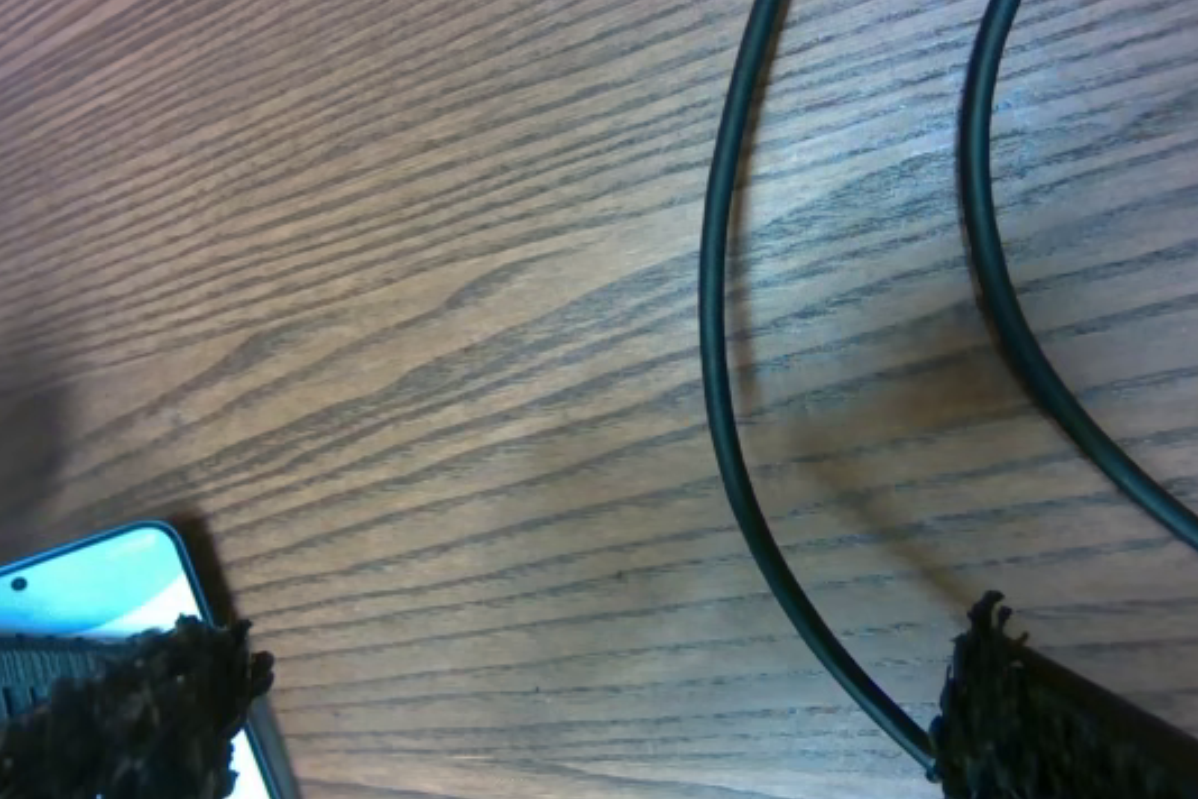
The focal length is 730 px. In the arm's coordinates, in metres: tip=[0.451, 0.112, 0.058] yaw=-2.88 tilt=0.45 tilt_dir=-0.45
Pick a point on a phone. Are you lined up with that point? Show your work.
Phone: pixel (106, 589)
Going straight down, the gripper lands at: (706, 519)
Gap right in the image ≈ -0.164 m
Gap up in the image ≈ -0.035 m
Image right, in the arm's axes = (cos(yaw), sin(yaw)) = (cos(-2.88), sin(-2.88)) = (-0.966, -0.259)
Image up, in the arm's axes = (-sin(yaw), cos(yaw)) = (0.259, -0.966)
Move = gap right × image right + gap up × image up = -0.164 × (-0.966, -0.259) + (-0.035) × (0.259, -0.966) = (0.149, 0.076) m
New position = tip + move = (0.451, 0.112) + (0.149, 0.076) = (0.600, 0.188) m
Length of the move = √(0.149² + 0.076²) = 0.167 m
Lined up (within 0.02 m)? 0.167 ≥ 0.02, so no
